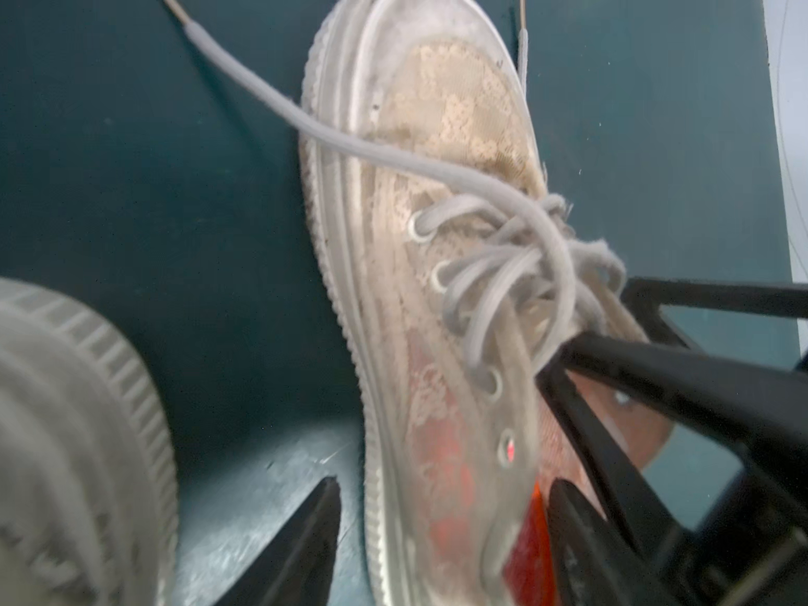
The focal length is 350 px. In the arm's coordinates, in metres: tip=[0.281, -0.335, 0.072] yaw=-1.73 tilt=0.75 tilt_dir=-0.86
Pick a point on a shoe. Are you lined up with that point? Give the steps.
Shoe: at (62, 466)
Where the gripper would land, going straight down: (429, 490)
Error right in the picture: about -0.081 m
Error up in the picture: about 0.017 m
Picture right, in the arm's axes = (cos(yaw), sin(yaw)) = (cos(-1.73), sin(-1.73)) = (-0.159, -0.987)
Picture up, in the arm's axes = (-sin(yaw), cos(yaw)) = (0.987, -0.159)
Move = error right * picture right + error up * picture up = -0.081 * (-0.159, -0.987) + 0.017 * (0.987, -0.159) = (0.030, 0.077) m
Target = tip + move = (0.281, -0.335) + (0.030, 0.077) = (0.311, -0.258) m
Distance to move = sqrt(0.030^2 + 0.077^2) = 0.083 m
Lined up (within 0.02 m)? 0.083 >= 0.02, so no
